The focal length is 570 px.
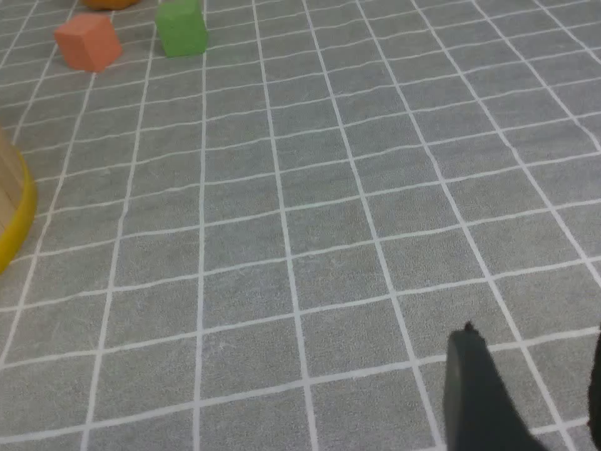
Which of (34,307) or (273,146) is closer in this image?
(34,307)

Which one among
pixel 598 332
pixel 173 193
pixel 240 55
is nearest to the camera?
pixel 598 332

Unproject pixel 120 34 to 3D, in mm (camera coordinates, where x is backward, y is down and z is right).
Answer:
(-556, -186, -175)

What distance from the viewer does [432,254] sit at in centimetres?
29.8

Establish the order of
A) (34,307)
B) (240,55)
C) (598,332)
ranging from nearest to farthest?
(598,332), (34,307), (240,55)

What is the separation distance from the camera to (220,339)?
0.911 ft

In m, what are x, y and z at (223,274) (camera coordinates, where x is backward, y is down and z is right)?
(-0.309, 0.027, -0.042)

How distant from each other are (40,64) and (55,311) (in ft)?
1.04

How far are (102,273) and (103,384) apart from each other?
75 mm

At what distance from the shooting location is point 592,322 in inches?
10.05

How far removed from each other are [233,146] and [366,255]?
0.14 meters

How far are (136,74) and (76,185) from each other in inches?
5.78

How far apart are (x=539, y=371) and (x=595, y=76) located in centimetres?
24.7

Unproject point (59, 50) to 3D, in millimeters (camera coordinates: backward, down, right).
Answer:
(-550, -168, -231)

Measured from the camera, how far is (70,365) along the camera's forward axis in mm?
279

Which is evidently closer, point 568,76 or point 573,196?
point 573,196

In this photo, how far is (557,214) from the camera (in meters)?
0.30

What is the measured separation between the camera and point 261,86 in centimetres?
44.9

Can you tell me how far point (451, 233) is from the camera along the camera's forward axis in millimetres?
307

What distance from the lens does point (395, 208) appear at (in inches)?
12.89

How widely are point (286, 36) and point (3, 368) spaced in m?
0.35

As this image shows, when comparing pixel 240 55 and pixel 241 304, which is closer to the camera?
pixel 241 304

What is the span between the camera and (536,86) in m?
0.40
